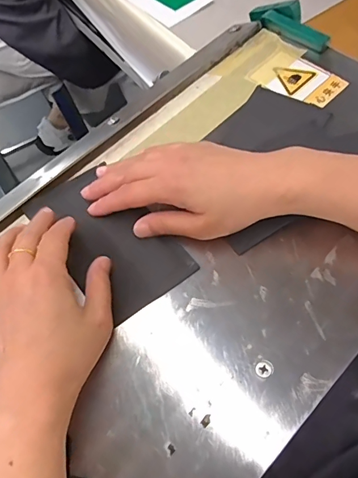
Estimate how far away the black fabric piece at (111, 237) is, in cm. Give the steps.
Edges: (57, 186), (160, 297)
Actual size: about 12.5 cm
Size in the image = sqrt((160 - 57)^2 + (297 - 186)^2) = 151 px
Focal length: about 420 px
Depth = focal length * actual size / size in the image = 420 * 12.5 / 151 = 34.8 cm
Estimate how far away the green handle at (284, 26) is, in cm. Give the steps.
Edges: (255, 8), (327, 48)
Actual size: about 9.0 cm
Size in the image = sqrt((327 - 255)^2 + (48 - 8)^2) = 82 px
Depth = focal length * actual size / size in the image = 420 * 9.0 / 82 = 46.1 cm
